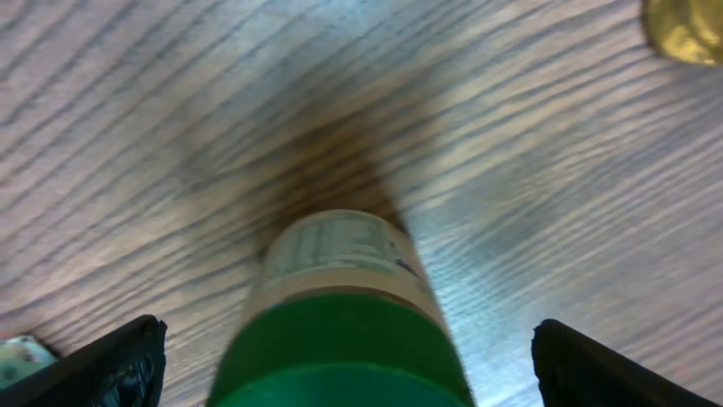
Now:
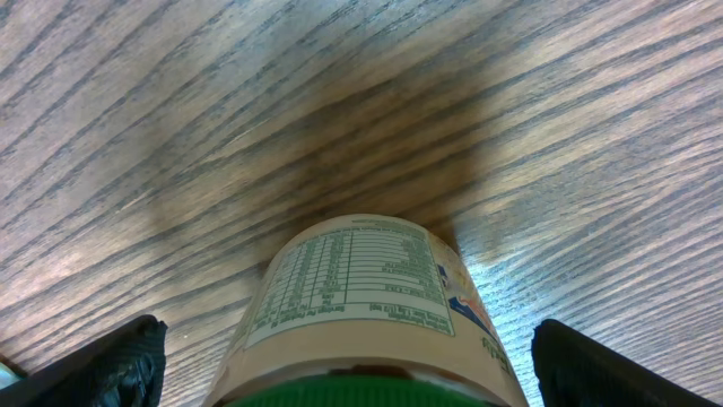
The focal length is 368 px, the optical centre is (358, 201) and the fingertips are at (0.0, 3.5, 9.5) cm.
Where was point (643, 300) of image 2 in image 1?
[547, 271]
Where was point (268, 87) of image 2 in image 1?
[269, 117]
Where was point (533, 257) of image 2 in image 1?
[466, 240]
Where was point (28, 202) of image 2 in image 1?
[74, 206]
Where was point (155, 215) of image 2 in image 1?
[176, 214]
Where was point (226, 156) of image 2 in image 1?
[234, 169]
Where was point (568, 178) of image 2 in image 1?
[486, 180]
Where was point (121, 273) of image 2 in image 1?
[147, 262]
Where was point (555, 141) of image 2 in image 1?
[475, 155]
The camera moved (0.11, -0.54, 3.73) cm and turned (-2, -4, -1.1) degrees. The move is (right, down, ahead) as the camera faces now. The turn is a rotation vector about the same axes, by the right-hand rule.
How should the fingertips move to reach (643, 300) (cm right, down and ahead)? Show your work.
Same point in image 1: (547, 271)
Lens distortion: small
Corrected for the turn = (547, 271) rotated by (2, 4, 1.1) degrees = (578, 264)
Parallax in x = 578 - 643 = -65 px
Pixels from centre = 578 - 358 = 220 px
Depth = (focal length * move right - pixels from centre * move ahead) / parallax = (368 * 0.11 - 220 * 3.73) / (-65) = (40.48 - 820.6) / (-65) = -780.12 / (-65) = 12.0 cm
Right of the camera = (x - centre x) * depth / focal length = (643 - 358) * 12.0 / 368 = 9.3 cm
Down from the camera = (y - centre y) * depth / focal length = (300 - 201) * 12.0 / 368 = 3.2 cm
From the fingertips = (right, down, depth) - fingertips = (9.3, 3.2, 12.0) - (0.0, 3.5, 9.5) = (9.3, -0.3, 2.5) cm
If I closed now, would that point be between the fingertips? no
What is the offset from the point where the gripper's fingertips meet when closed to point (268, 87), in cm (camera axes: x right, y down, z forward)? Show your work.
Same point in image 1: (269, 117)
Lens distortion: small
Corrected for the turn = (269, 117) rotated by (2, 4, 1.1) degrees = (297, 103)
Parallax in x = 297 - 268 = 29 px
Pixels from centre = 297 - 358 = -61 px
Depth = (focal length * move right - pixels from centre * move ahead) / parallax = (368 * 0.11 - (-61) * 3.73) / 29 = (40.48 - (-227.53)) / 29 = 268.01 / 29 = 9.2 cm
Right of the camera = (x - centre x) * depth / focal length = (268 - 358) * 9.2 / 368 = -2.2 cm
Down from the camera = (y - centre y) * depth / focal length = (87 - 201) * 9.2 / 368 = -2.9 cm
From the fingertips = (right, down, depth) - fingertips = (-2.2, -2.9, 9.2) - (0.0, 3.5, 9.5) = (-2.2, -6.4, -0.3) cm
If I closed now, would that point be between the fingertips? no
